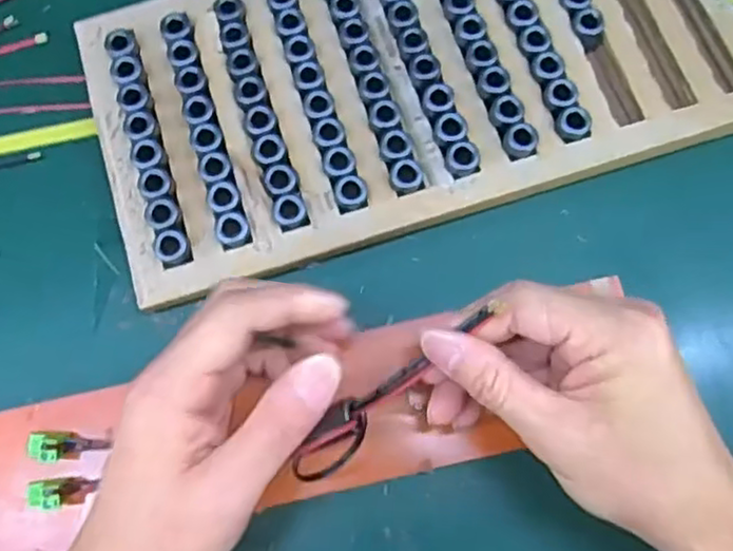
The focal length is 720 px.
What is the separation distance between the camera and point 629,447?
10.65 inches

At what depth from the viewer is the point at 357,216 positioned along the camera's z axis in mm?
372

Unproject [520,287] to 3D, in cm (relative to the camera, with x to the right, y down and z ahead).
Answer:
(6.3, 0.4, 29.7)

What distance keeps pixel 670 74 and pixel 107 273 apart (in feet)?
1.082

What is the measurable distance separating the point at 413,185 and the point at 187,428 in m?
0.164

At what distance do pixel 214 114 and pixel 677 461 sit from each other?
27.0 centimetres

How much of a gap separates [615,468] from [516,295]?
0.073 meters

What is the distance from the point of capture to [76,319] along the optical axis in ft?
1.269

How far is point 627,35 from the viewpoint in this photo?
38.9 centimetres

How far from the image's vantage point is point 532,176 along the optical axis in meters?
0.379

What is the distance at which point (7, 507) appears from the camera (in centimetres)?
35.1

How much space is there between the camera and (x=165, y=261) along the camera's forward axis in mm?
366

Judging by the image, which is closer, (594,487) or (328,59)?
(594,487)

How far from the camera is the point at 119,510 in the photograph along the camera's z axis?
28.4 centimetres

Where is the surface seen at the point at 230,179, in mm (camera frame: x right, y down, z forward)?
(-71, -50, 372)

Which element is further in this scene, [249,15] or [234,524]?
[249,15]

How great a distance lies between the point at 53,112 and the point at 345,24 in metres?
0.178

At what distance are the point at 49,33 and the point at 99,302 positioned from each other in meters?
0.175

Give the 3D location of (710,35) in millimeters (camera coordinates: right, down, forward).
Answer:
(193, -135, 396)

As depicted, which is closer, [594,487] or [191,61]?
[594,487]

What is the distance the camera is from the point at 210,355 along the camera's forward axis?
28.8 cm
